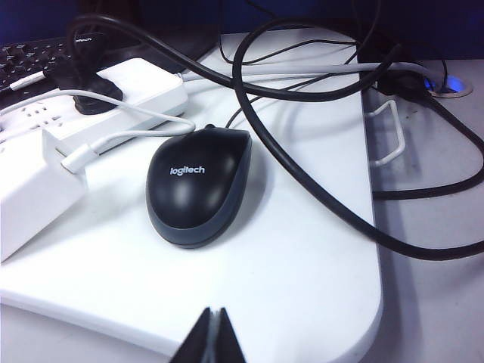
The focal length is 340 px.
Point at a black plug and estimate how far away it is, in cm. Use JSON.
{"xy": [97, 104], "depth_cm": 26.7}
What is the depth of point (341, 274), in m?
0.170
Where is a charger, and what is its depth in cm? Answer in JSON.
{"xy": [34, 197], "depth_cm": 18.7}
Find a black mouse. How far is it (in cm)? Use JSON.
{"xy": [198, 185], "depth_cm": 18.7}
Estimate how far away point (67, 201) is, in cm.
19.8
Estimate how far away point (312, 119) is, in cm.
29.1
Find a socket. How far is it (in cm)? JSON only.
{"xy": [144, 86], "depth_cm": 29.8}
